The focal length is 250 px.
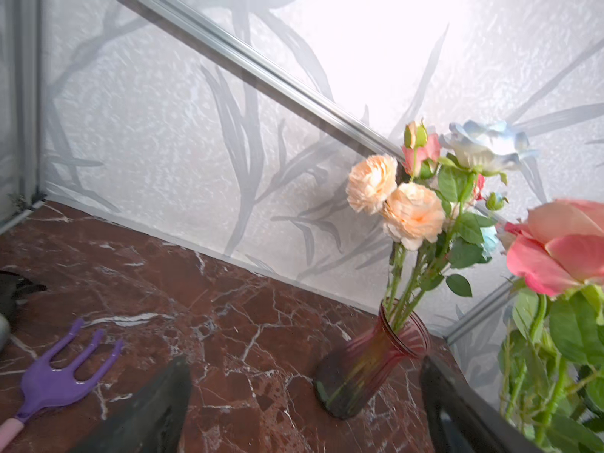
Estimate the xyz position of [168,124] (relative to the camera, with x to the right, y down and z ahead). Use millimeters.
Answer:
(-248, -178, 473)

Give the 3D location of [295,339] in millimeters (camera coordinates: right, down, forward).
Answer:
(-12, 227, 545)

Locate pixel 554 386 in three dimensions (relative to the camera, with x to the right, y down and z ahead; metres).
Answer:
(0.197, 0.116, 0.195)

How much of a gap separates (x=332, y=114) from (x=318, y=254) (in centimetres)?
33.8

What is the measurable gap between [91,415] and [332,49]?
1.964 ft

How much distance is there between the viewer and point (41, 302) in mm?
366

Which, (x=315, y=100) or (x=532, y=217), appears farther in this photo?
(x=315, y=100)

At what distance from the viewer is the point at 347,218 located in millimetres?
626

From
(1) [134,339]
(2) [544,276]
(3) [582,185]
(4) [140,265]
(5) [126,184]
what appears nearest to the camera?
(2) [544,276]

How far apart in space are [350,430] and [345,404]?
55 millimetres

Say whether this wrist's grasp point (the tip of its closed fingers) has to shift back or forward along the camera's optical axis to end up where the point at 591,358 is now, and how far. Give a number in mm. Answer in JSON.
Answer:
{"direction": "forward", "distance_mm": 82}

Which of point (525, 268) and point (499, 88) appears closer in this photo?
point (525, 268)

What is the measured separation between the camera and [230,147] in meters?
0.507

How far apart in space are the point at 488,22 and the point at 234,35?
1.410 ft

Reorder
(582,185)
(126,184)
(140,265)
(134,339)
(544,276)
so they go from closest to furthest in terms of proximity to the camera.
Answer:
(544,276) < (134,339) < (140,265) < (126,184) < (582,185)

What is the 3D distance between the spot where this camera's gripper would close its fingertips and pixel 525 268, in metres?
0.193

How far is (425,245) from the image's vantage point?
351mm

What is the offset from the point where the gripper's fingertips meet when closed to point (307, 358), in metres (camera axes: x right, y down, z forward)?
(0.010, 0.205, 0.431)

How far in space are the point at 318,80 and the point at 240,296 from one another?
0.434 m

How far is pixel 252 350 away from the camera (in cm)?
47.8

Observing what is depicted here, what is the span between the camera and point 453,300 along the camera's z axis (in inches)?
32.59

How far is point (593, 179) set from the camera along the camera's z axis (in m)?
0.612

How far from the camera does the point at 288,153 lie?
52.6 centimetres

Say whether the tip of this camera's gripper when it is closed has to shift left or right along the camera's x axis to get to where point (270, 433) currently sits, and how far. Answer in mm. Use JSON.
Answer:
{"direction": "left", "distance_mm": 50}

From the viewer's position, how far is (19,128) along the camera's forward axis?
1.402 feet

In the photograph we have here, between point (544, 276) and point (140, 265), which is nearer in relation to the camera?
point (544, 276)

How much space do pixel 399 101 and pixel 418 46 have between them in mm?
85
